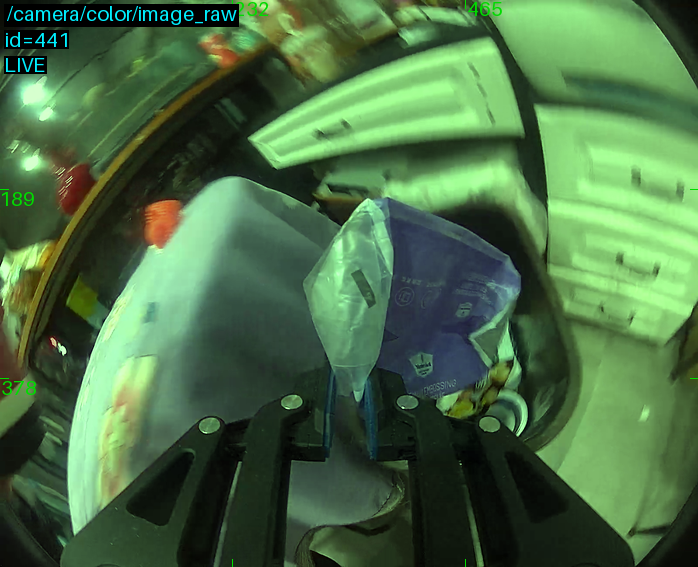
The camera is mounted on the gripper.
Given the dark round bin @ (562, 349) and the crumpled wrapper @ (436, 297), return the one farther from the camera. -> the dark round bin
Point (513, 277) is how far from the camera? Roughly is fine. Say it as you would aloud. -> fourteen centimetres
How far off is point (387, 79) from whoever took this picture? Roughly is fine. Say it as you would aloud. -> thirty-four centimetres
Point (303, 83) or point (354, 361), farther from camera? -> point (303, 83)
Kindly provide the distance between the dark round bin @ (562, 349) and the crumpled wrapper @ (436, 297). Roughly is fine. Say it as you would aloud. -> fourteen centimetres
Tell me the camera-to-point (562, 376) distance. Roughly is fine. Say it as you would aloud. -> sixteen centimetres
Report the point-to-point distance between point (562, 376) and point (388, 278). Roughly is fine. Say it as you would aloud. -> nineteen centimetres
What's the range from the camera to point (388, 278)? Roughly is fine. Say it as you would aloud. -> ten centimetres
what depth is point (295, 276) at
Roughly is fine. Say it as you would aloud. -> twenty-four centimetres
